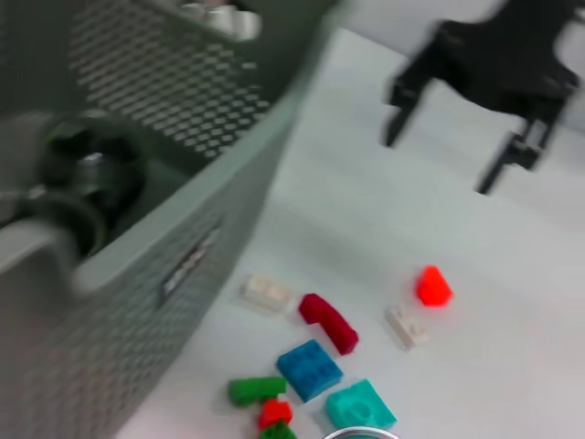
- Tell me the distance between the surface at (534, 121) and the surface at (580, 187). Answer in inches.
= 16.0
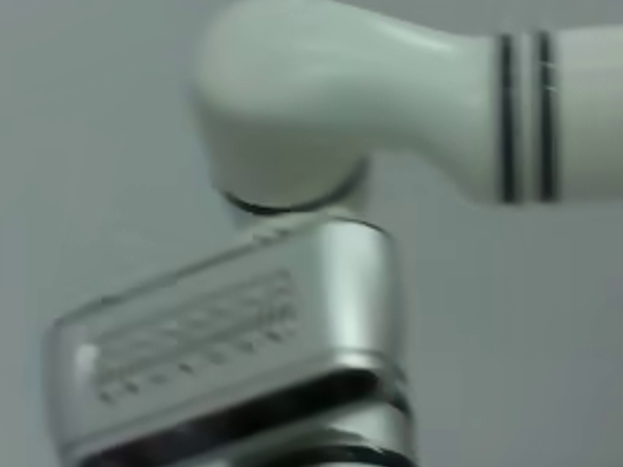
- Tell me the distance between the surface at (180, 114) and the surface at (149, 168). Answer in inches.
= 1.4
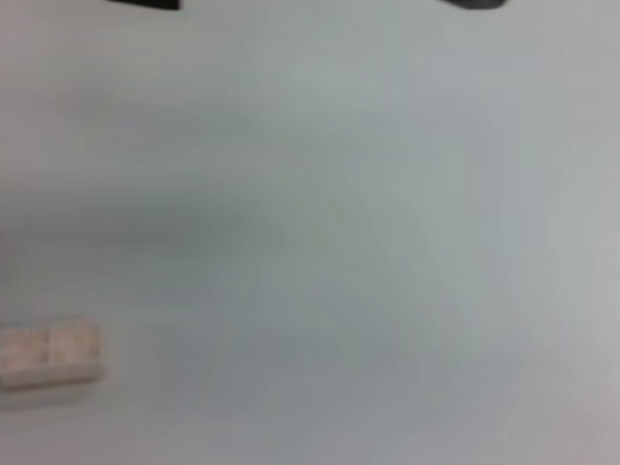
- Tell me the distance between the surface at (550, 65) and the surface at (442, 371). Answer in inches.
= 6.7
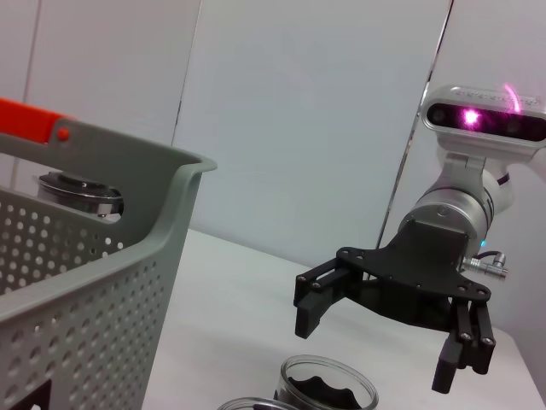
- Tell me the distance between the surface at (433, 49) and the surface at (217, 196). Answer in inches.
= 16.0
